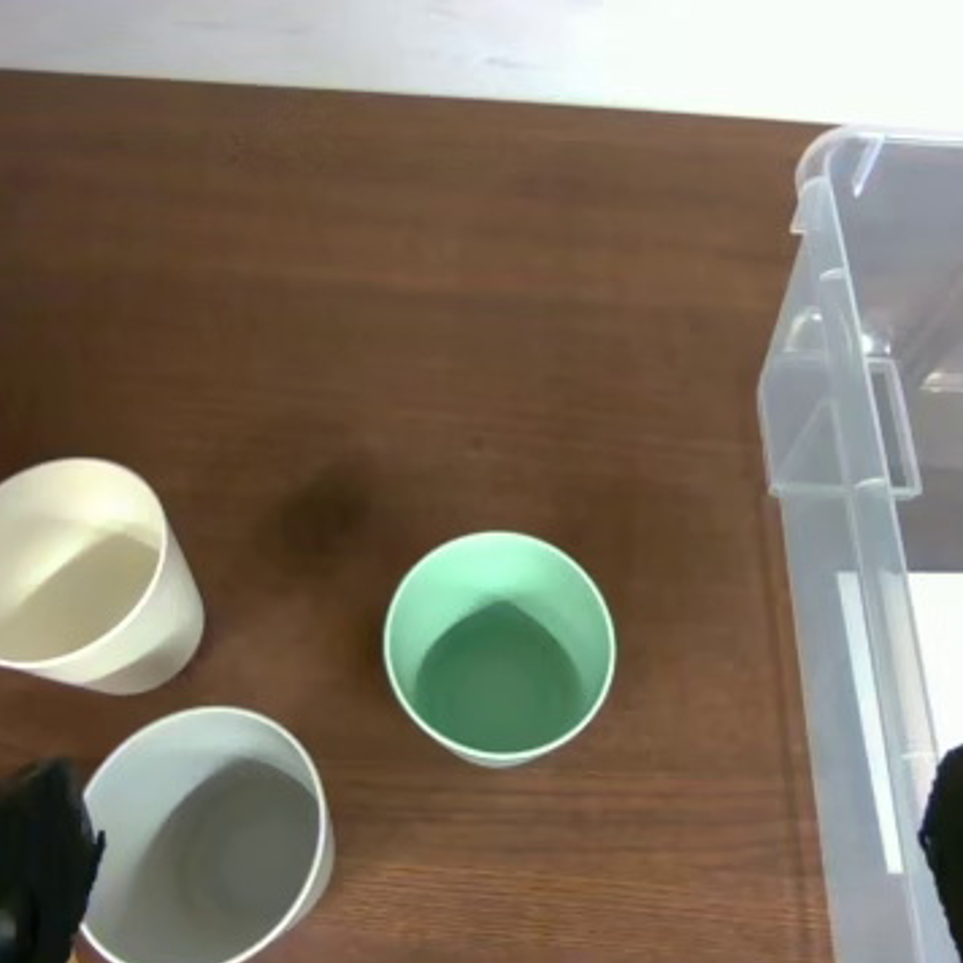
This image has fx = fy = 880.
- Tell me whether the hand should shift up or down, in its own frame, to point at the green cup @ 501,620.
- down
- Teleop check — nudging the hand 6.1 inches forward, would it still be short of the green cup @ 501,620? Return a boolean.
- true
